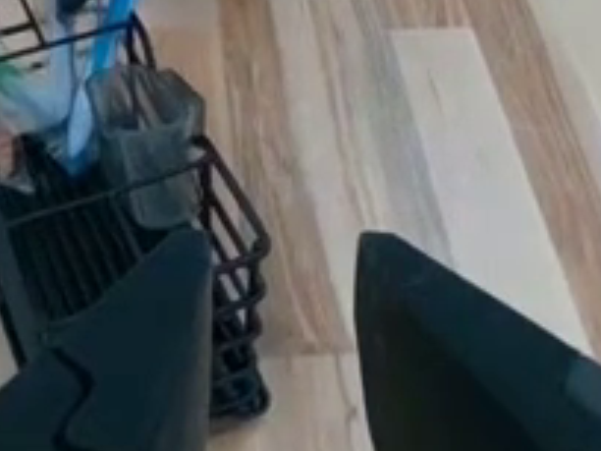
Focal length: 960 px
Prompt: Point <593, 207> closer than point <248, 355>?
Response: no

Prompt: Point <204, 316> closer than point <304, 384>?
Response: yes

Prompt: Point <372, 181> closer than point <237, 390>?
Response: no

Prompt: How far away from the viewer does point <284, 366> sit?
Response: I'd say 37.5 centimeters.

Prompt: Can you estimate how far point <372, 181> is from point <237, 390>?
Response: They're about 12.5 centimeters apart.

